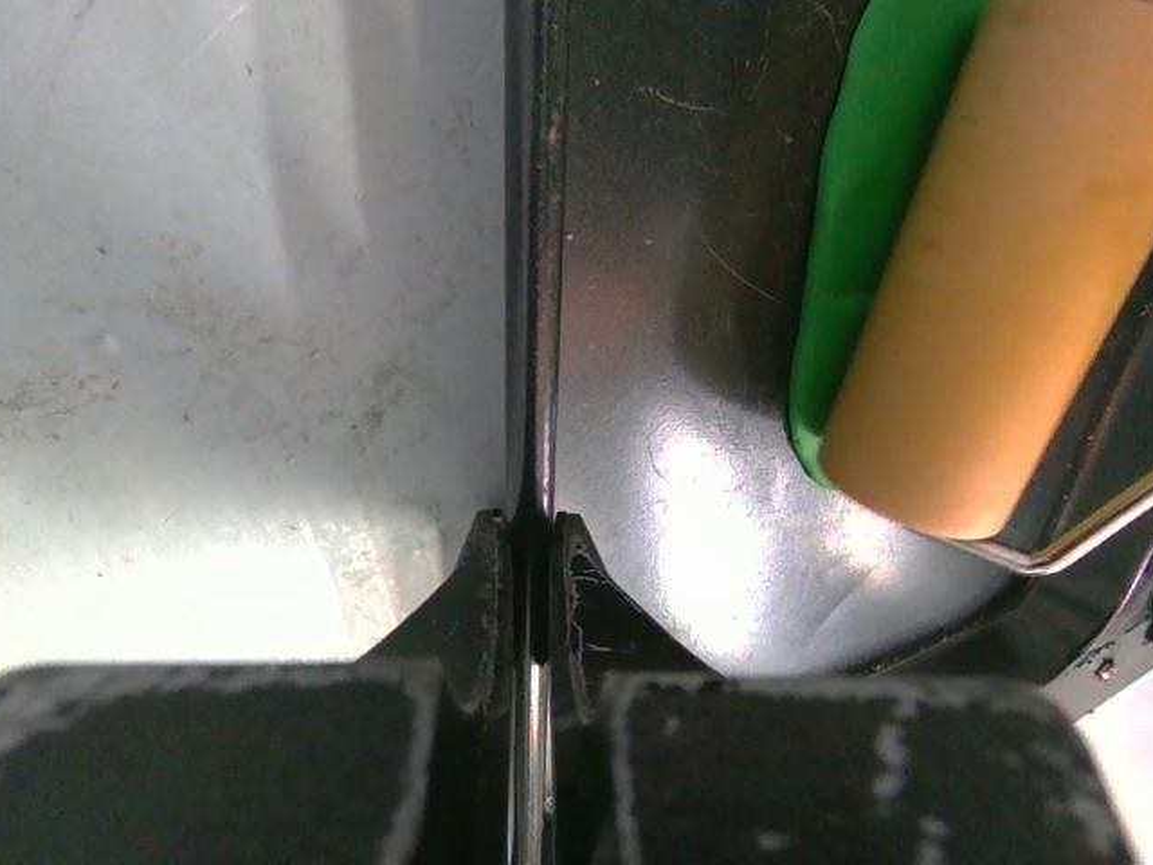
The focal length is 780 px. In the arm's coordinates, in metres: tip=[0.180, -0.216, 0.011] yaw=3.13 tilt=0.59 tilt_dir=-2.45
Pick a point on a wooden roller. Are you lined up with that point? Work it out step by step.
Wooden roller: pixel (1101, 80)
Where the gripper would land: (519, 508)
Error right in the picture ≈ 0.090 m
Error up in the picture ≈ 0.078 m
Picture right, in the arm's axes = (cos(yaw), sin(yaw)) = (cos(3.13), sin(3.13)) = (-1.000, 0.012)
Picture up, in the arm's axes = (-sin(yaw), cos(yaw)) = (-0.012, -1.000)
Move = error right × picture right + error up × picture up = 0.090 × (-1.000, 0.012) + 0.078 × (-0.012, -1.000) = (-0.091, -0.077) m
Goal = tip + move = (0.180, -0.216) + (-0.091, -0.077) = (0.089, -0.293) m
Distance to move = √((-0.091)² + (-0.077)²) = 0.119 m
Lined up (within 0.02 m)? 0.119 ≥ 0.02, so no
